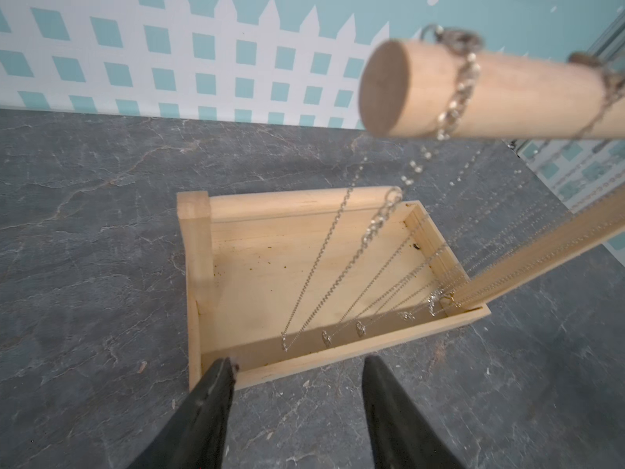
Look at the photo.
nearer item, the spot at 180,167 vs the spot at 343,318 ... spot at 343,318
nearer item, the spot at 320,393 vs the spot at 152,151 ... spot at 320,393
nearer item, the spot at 168,270 vs the spot at 211,254 ... spot at 211,254
camera-to-spot at 291,286 distance (m) ... 0.287
spatial distance the spot at 343,318 to the spot at 180,167 (m) ... 0.274
